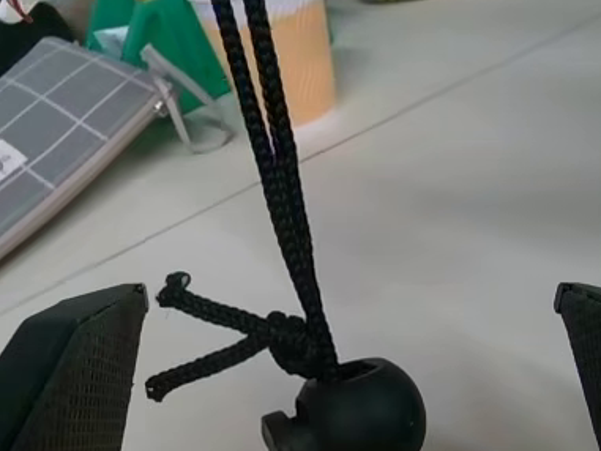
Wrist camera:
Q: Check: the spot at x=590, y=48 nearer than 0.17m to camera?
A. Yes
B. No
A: B
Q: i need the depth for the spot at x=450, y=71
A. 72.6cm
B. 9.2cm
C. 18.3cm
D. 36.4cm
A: D
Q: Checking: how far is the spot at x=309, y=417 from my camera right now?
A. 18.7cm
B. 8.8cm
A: B
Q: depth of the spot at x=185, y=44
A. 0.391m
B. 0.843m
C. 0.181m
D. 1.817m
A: A
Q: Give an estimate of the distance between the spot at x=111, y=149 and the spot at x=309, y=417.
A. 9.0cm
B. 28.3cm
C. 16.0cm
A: B
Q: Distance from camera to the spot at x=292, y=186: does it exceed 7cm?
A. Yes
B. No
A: A
